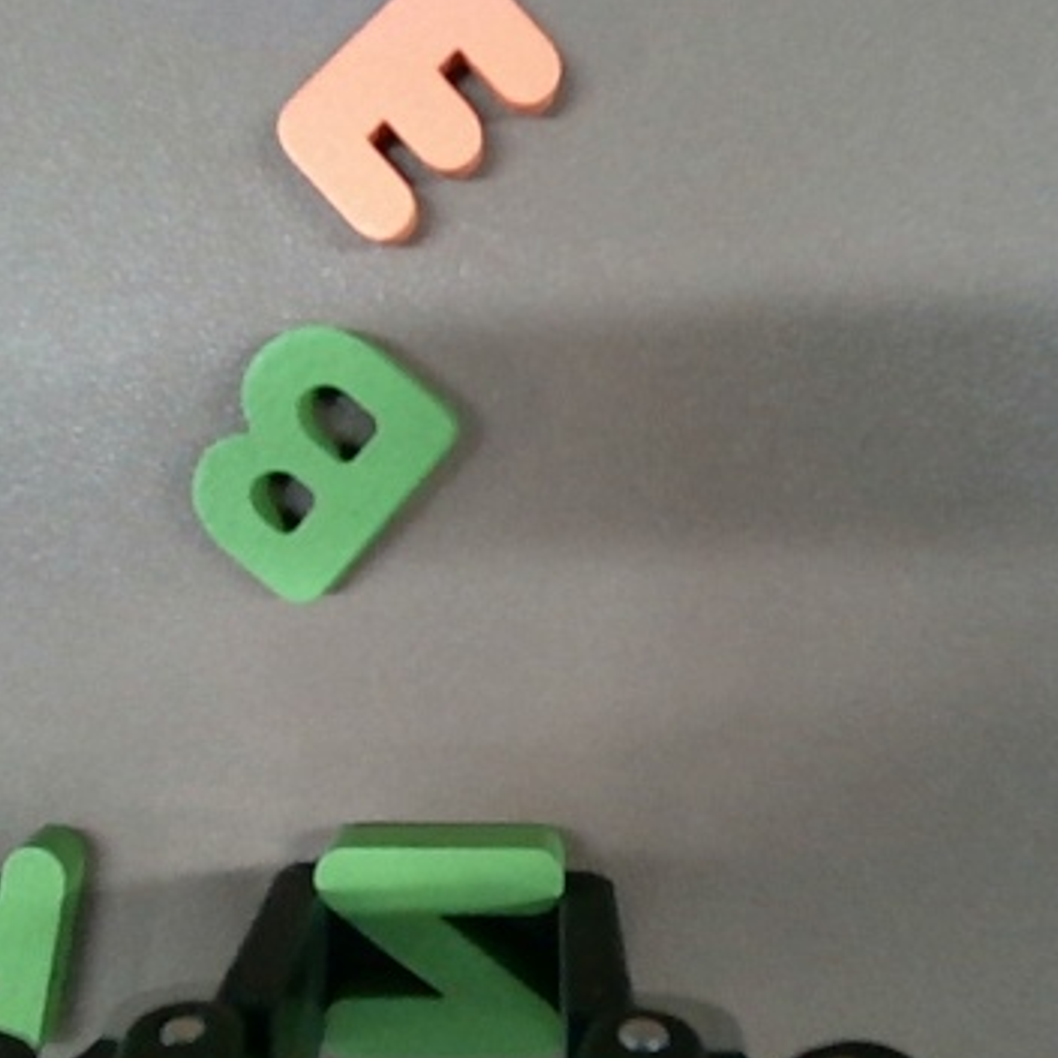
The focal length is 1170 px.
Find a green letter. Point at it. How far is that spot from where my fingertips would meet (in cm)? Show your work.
Where the fingertips would meet: pixel (441, 976), depth ≈ 16.4 cm
Green letter: pixel (296, 554), depth ≈ 14.7 cm
Ahead = object depth - fingertip depth = 14.7 - 16.4 = -1.7 cm
Right of the fingertips ≈ -1.7 cm
Down from the fingertips ≈ -6.0 cm
Total distance = sqrt(ahead^2 + right^2 + down^2) = sqrt((-1.7)^2 + (-1.7)^2 + (-6.0)^2) = 6.5 cm
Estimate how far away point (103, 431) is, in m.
0.15
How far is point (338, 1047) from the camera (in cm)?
15.4
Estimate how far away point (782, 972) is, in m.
0.16
